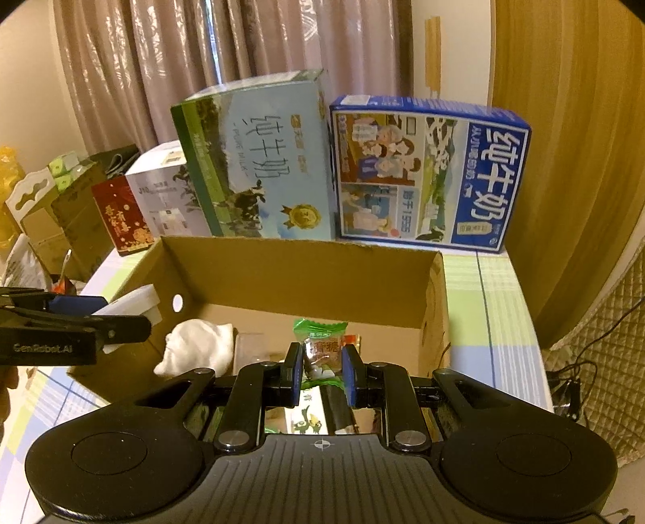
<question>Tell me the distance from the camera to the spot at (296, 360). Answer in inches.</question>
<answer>4.3 inches.</answer>
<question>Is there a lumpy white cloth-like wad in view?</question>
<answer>Yes.</answer>
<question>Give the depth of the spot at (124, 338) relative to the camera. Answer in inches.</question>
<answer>6.4 inches.</answer>
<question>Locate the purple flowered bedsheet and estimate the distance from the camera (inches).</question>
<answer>Not visible.</answer>
